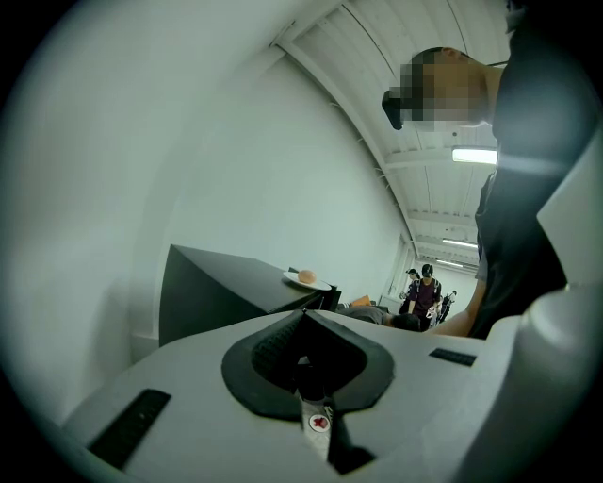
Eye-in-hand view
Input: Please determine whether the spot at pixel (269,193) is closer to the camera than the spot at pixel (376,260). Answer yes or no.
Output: yes
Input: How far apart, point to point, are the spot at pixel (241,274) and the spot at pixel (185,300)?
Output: ~0.140 metres
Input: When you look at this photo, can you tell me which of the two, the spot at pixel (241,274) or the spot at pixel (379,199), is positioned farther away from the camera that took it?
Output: the spot at pixel (379,199)
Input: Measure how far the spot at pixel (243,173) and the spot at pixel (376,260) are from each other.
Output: ~2.342 metres
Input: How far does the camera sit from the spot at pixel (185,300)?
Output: ~0.242 metres
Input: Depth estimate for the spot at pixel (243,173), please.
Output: ~0.819 metres
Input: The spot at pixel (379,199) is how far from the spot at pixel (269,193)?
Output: ~1.852 metres
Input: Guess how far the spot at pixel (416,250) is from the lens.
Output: ~4.057 metres
